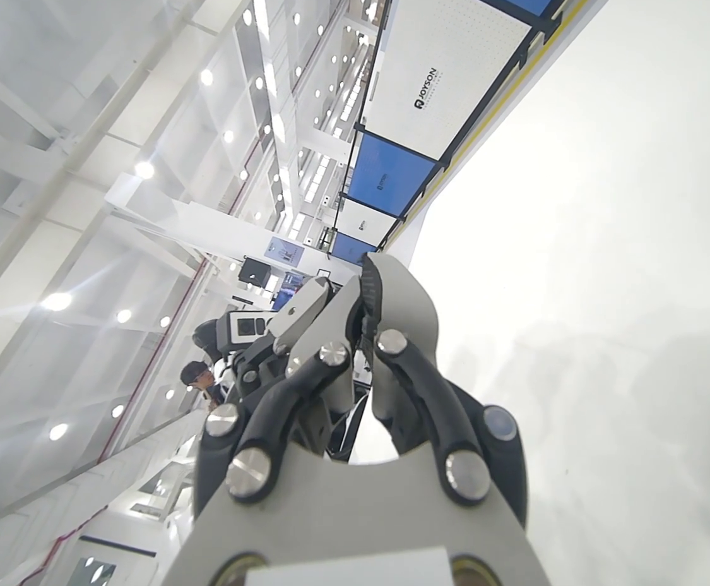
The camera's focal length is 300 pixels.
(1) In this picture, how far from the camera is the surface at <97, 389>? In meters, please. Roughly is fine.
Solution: 5.99 meters
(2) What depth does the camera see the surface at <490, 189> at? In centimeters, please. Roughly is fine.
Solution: 38 centimeters
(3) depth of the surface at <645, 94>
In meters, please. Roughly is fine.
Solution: 0.19 meters
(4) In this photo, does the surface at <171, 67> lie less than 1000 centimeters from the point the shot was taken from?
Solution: yep
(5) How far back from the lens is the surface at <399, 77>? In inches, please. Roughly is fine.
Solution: 89 inches
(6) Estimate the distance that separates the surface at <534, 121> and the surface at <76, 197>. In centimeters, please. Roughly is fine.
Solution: 624 centimeters
